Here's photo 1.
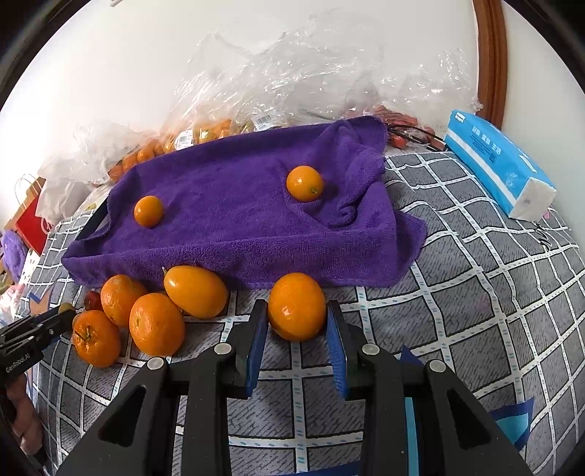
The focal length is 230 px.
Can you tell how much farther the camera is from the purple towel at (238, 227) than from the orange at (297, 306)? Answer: 8.2 centimetres.
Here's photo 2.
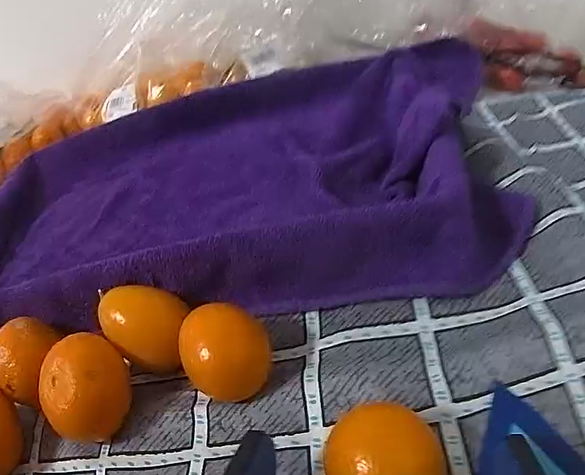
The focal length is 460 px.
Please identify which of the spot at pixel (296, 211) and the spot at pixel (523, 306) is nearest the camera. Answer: The spot at pixel (523, 306).
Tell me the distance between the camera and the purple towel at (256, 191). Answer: 25.6 centimetres.
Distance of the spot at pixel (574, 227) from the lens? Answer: 16.5 centimetres.
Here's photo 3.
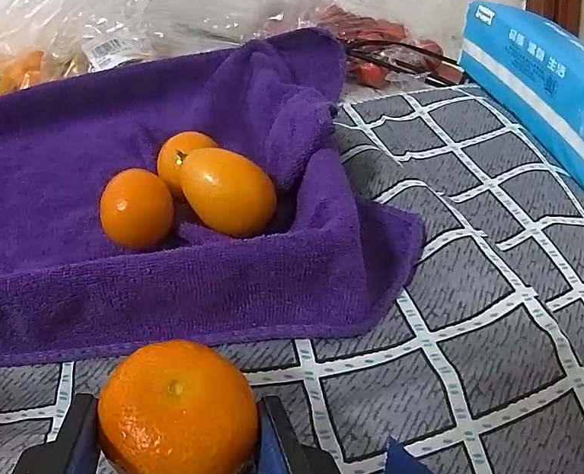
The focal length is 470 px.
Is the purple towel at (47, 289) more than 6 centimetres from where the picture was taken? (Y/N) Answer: Y.
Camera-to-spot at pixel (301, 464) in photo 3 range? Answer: 8.6 centimetres.
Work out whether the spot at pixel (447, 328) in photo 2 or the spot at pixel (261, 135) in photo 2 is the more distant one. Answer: The spot at pixel (261, 135) in photo 2.
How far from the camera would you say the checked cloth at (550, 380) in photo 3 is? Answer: 13.2 centimetres.
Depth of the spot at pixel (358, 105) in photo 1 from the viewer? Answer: 26.4 centimetres.
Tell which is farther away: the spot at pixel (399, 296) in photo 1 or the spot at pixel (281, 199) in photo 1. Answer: The spot at pixel (281, 199) in photo 1.
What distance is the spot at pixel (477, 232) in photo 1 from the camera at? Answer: 14.4 centimetres.
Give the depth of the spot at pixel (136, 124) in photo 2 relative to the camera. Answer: 35.6 centimetres.
